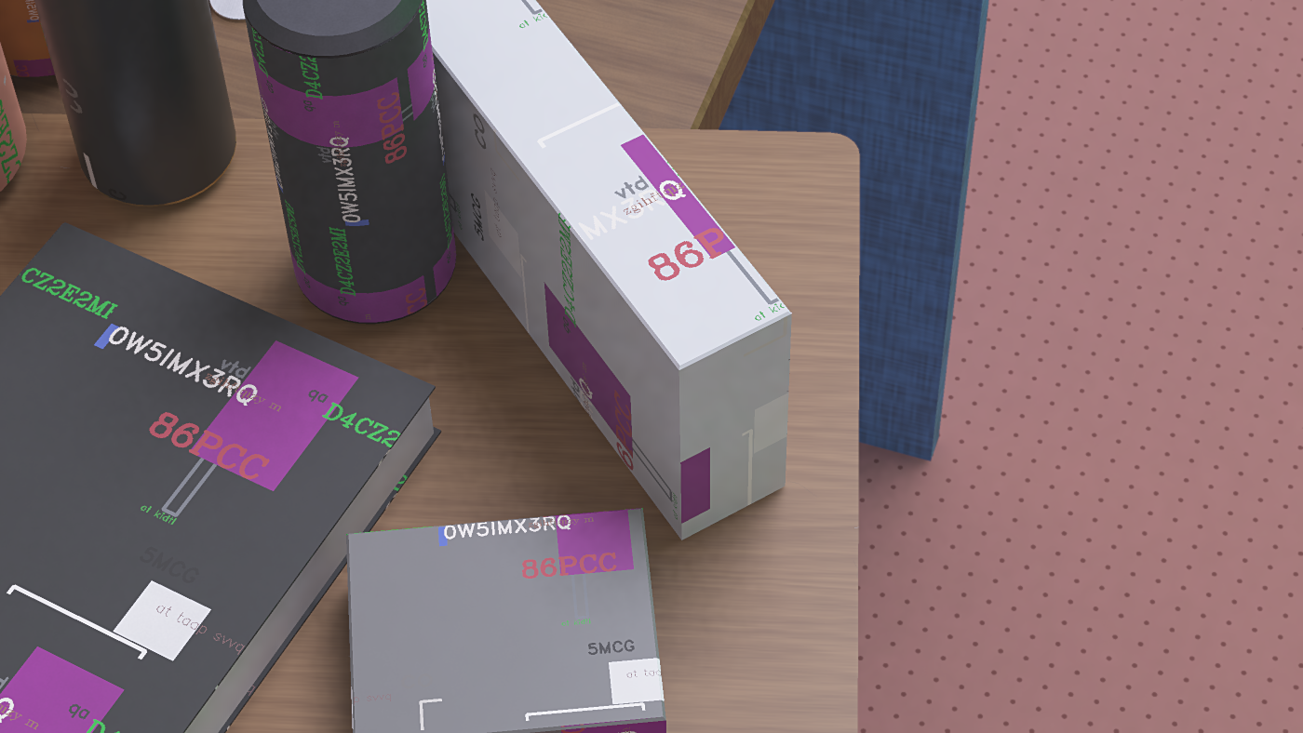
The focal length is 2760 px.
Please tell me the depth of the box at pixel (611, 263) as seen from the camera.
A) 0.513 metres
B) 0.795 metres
B)

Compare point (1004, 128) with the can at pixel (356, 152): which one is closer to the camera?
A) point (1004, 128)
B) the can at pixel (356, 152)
B)

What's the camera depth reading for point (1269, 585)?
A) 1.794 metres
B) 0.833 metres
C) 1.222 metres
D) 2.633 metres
A)

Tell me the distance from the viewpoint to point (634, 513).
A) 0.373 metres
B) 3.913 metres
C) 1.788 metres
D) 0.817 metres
D)

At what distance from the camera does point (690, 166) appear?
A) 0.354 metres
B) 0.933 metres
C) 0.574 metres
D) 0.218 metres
B)

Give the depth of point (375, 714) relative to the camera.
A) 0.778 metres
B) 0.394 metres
A)

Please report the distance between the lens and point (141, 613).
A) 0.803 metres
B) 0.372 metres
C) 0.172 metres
A)

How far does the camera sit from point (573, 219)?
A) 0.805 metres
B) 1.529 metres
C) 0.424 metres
A)

